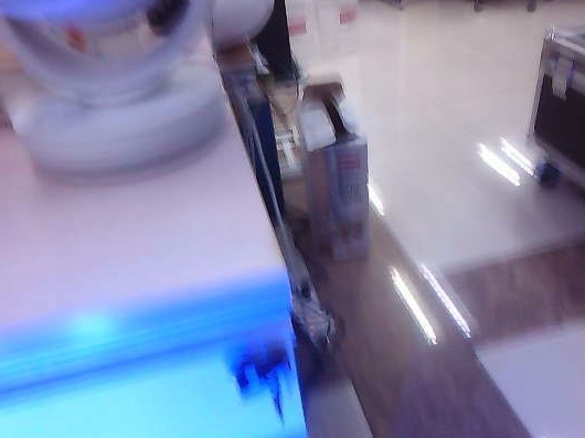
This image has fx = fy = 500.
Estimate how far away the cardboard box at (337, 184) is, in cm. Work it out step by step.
Physical span ≈ 54.5 cm
Endpoints: (328, 80), (345, 258)
Apparent span = √((345 − 328)² + (258 − 80)²) = 179 px
Depth = focal length × physical span ÷ apparent span = 500 × 54.5 ÷ 179 = 152.2 cm
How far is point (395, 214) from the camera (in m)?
1.77
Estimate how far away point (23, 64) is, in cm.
49.6
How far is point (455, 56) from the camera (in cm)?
308.7
